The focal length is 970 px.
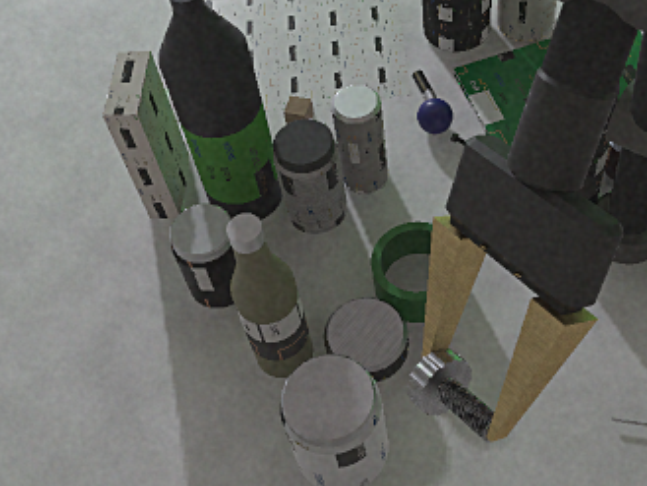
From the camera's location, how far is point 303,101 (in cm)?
116.2

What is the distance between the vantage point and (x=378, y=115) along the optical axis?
100.9 cm

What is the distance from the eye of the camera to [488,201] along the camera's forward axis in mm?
622

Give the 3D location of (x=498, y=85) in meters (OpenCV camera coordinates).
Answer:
(0.213, -0.191, 1.161)

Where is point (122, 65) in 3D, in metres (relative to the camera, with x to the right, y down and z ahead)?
(-0.207, -0.184, 1.010)

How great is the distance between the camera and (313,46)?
124.8 centimetres

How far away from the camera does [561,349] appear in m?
0.600

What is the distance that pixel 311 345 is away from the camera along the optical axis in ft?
3.273

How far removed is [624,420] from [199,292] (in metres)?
0.445

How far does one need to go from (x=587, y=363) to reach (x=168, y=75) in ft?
1.639

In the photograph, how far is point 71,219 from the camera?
1.139 meters

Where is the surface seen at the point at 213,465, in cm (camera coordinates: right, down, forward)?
(-10.6, 21.6, 95.5)

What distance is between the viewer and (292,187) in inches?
39.98

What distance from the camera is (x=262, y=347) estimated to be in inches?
37.11
